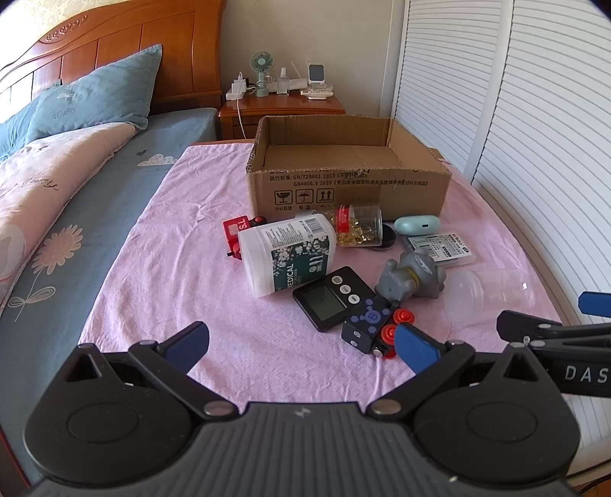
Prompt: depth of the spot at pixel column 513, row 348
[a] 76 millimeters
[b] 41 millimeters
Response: [a]

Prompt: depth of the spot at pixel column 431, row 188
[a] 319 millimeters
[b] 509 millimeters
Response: [a]

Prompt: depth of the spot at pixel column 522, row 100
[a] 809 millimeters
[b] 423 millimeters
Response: [b]

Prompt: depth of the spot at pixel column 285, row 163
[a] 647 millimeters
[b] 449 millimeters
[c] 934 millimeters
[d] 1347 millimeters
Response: [b]

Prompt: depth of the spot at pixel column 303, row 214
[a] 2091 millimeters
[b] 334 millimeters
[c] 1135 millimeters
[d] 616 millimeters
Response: [b]

